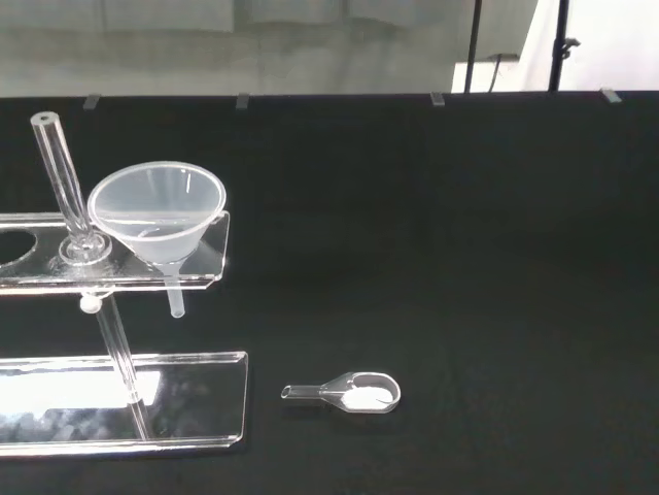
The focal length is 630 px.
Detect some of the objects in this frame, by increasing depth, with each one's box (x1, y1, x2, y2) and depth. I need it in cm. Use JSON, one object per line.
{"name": "clear acrylic funnel stand", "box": [0, 112, 248, 457], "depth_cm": 45.7}
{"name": "clear plastic funnel", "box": [88, 162, 227, 318], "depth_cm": 46.5}
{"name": "white powder", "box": [341, 387, 393, 411], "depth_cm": 56.5}
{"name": "clear plastic scoop", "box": [281, 372, 401, 414], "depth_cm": 56.8}

